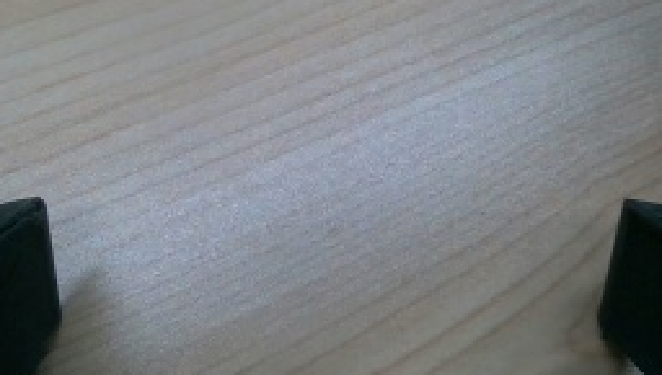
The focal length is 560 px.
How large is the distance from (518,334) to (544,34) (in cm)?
6.8

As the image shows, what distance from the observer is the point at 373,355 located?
0.10 m

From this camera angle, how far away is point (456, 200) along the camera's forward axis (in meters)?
0.11

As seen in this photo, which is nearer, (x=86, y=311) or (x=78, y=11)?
(x=86, y=311)

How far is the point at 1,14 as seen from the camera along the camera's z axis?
119mm

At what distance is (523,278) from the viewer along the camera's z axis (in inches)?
4.10

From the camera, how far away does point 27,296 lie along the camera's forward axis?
0.240 feet

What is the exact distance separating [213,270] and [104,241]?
0.068 ft

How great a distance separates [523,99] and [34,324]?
0.10m

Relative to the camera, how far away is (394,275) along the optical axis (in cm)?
10.2

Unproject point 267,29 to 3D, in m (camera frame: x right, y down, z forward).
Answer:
(-0.014, -0.035, 0.124)

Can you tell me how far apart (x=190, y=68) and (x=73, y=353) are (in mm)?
61

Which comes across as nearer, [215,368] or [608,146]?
[215,368]

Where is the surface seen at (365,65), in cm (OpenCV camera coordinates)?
(0.7, -2.6, 12.2)

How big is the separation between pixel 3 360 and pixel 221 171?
5.1 centimetres

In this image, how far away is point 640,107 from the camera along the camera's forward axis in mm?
124

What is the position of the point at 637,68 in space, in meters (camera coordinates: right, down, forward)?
(0.066, -0.026, 0.128)

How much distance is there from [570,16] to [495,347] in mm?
79

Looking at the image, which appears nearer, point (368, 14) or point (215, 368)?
point (215, 368)

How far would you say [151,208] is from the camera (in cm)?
10.3

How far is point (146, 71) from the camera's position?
11.6 cm
